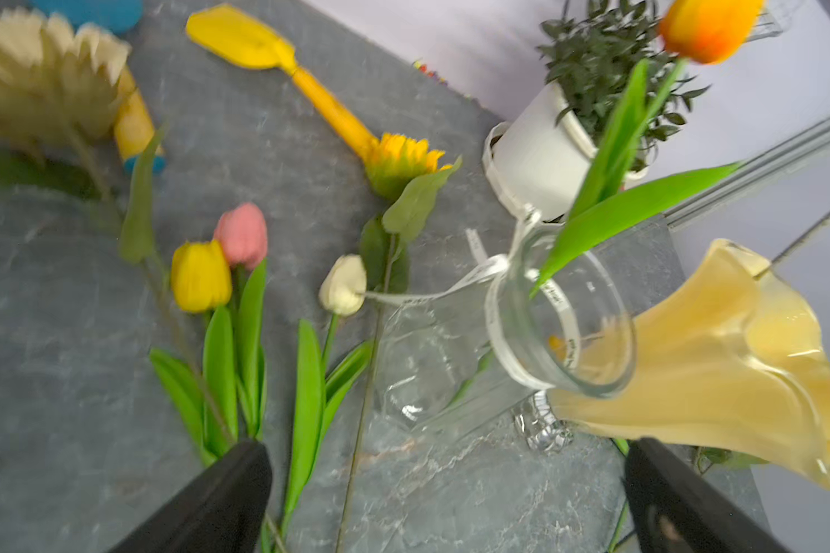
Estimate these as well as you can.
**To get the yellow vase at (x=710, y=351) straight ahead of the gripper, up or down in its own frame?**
down

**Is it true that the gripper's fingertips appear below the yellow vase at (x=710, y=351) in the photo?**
yes

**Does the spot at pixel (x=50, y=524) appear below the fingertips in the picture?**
yes

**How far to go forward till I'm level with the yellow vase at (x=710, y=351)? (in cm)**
11.1 cm

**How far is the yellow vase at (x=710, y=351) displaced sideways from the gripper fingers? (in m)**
0.162 m to the right

